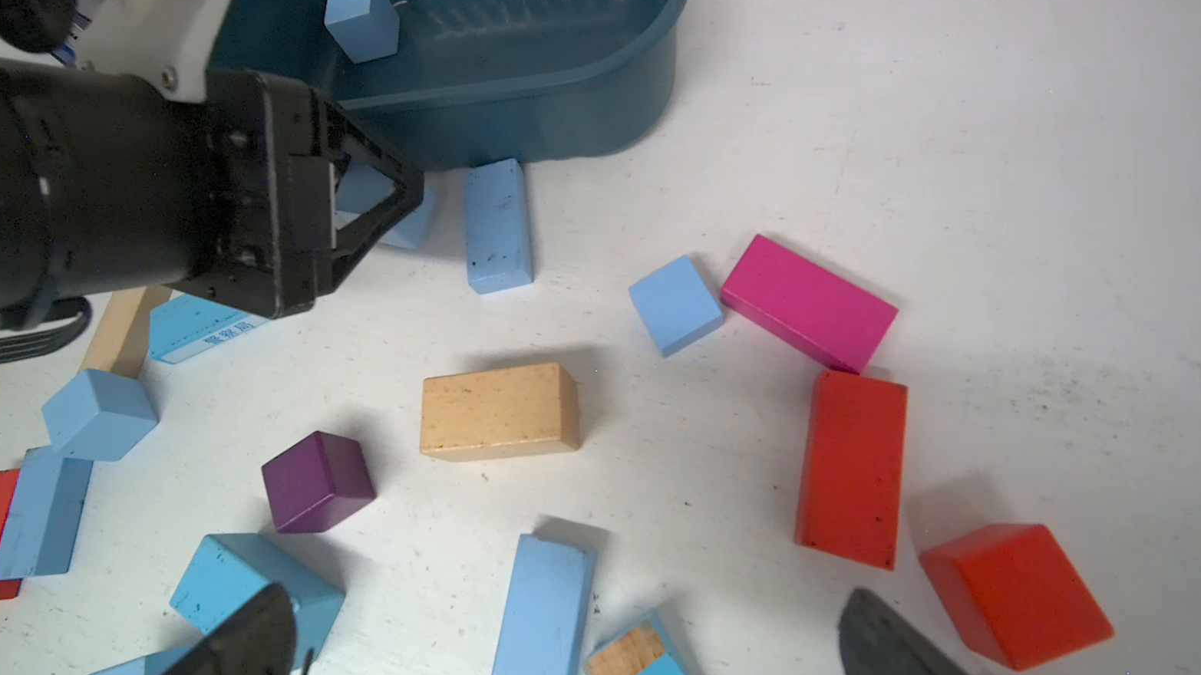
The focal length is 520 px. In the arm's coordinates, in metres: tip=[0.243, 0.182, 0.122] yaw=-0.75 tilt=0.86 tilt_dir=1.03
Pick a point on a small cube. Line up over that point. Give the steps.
Small cube: pixel (675, 303)
Going straight down, the gripper lands at: (643, 579)
Error right in the image: about 0.020 m
Error up in the image: about 0.100 m
Image right, in the arm's axes = (cos(yaw), sin(yaw)) = (cos(-0.75), sin(-0.75)) = (0.732, -0.682)
Image up, in the arm's axes = (-sin(yaw), cos(yaw)) = (0.682, 0.732)
Move = error right * image right + error up * image up = 0.020 * (0.732, -0.682) + 0.100 * (0.682, 0.732) = (0.083, 0.060) m
Goal = tip + move = (0.243, 0.182) + (0.083, 0.060) = (0.326, 0.242) m
Length of the move = sqrt(0.083^2 + 0.060^2) = 0.102 m
Lined up to begin with (within 0.02 m)? 0.102 >= 0.02, so no
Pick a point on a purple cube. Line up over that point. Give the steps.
Purple cube: pixel (317, 481)
Going straight down, the gripper lands at: (643, 579)
Error right in the image: about -0.129 m
Error up in the image: about 0.033 m
Image right, in the arm's axes = (cos(yaw), sin(yaw)) = (cos(-0.75), sin(-0.75)) = (0.732, -0.682)
Image up, in the arm's axes = (-sin(yaw), cos(yaw)) = (0.682, 0.732)
Move = error right * image right + error up * image up = -0.129 * (0.732, -0.682) + 0.033 * (0.682, 0.732) = (-0.072, 0.112) m
Goal = tip + move = (0.243, 0.182) + (-0.072, 0.112) = (0.171, 0.294) m
Length of the move = sqrt((-0.072)^2 + 0.112^2) = 0.133 m
Lined up to begin with (within 0.02 m)? 0.133 >= 0.02, so no
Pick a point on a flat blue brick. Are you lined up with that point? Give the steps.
Flat blue brick: pixel (40, 517)
Going straight down, the gripper lands at: (643, 579)
Error right in the image: about -0.299 m
Error up in the image: about 0.020 m
Image right, in the arm's axes = (cos(yaw), sin(yaw)) = (cos(-0.75), sin(-0.75)) = (0.732, -0.682)
Image up, in the arm's axes = (-sin(yaw), cos(yaw)) = (0.682, 0.732)
Move = error right * image right + error up * image up = -0.299 * (0.732, -0.682) + 0.020 * (0.682, 0.732) = (-0.205, 0.219) m
Goal = tip + move = (0.243, 0.182) + (-0.205, 0.219) = (0.038, 0.401) m
Length of the move = sqrt((-0.205)^2 + 0.219^2) = 0.300 m
Lined up (within 0.02 m)? 0.300 >= 0.02, so no
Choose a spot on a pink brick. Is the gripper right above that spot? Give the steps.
Pink brick: pixel (808, 303)
Going straight down, the gripper lands at: (643, 579)
Error right in the image: about 0.071 m
Error up in the image: about 0.095 m
Image right, in the arm's axes = (cos(yaw), sin(yaw)) = (cos(-0.75), sin(-0.75)) = (0.732, -0.682)
Image up, in the arm's axes = (-sin(yaw), cos(yaw)) = (0.682, 0.732)
Move = error right * image right + error up * image up = 0.071 * (0.732, -0.682) + 0.095 * (0.682, 0.732) = (0.117, 0.021) m
Goal = tip + move = (0.243, 0.182) + (0.117, 0.021) = (0.360, 0.203) m
Length of the move = sqrt(0.117^2 + 0.021^2) = 0.119 m
Lined up (within 0.02 m)? 0.119 >= 0.02, so no
